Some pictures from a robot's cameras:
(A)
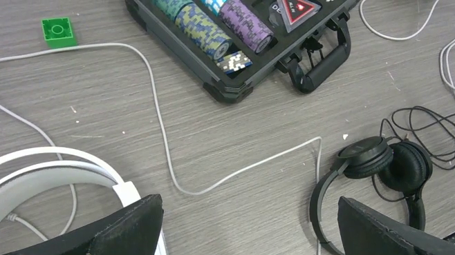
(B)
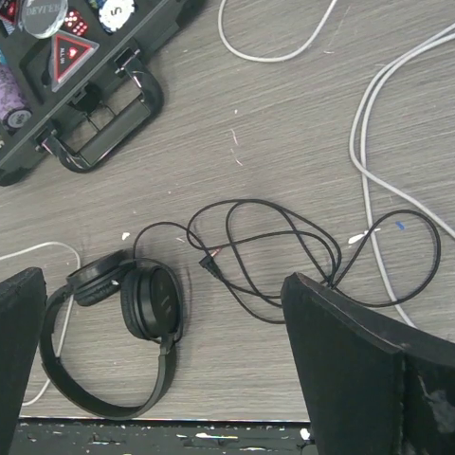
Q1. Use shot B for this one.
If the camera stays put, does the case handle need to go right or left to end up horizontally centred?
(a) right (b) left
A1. a

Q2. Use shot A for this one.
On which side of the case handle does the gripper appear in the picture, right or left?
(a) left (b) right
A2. a

